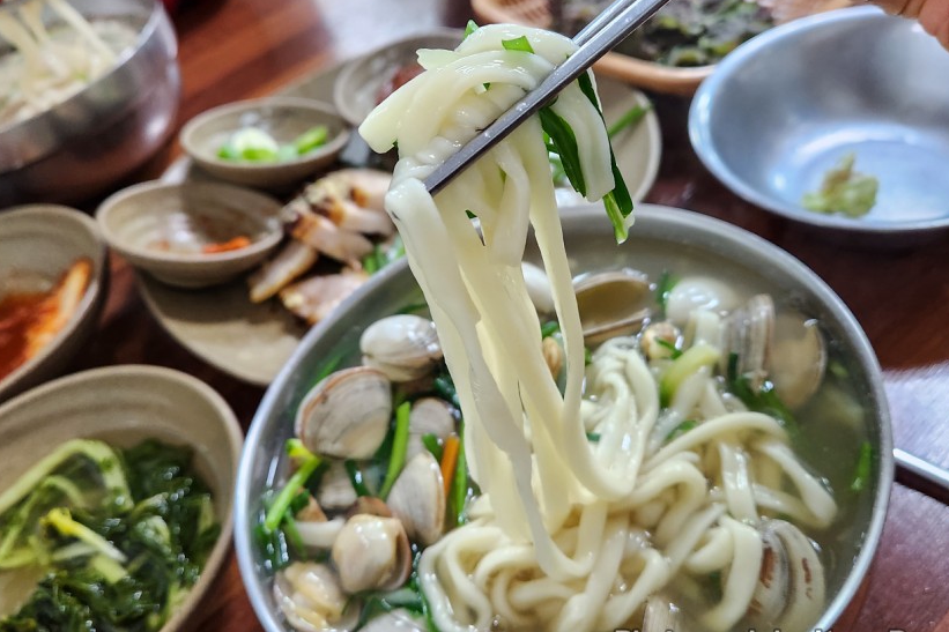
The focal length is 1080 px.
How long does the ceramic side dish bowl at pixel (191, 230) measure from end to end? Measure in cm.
8.6 cm
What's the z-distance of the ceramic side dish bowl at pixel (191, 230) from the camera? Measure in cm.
51.3 cm
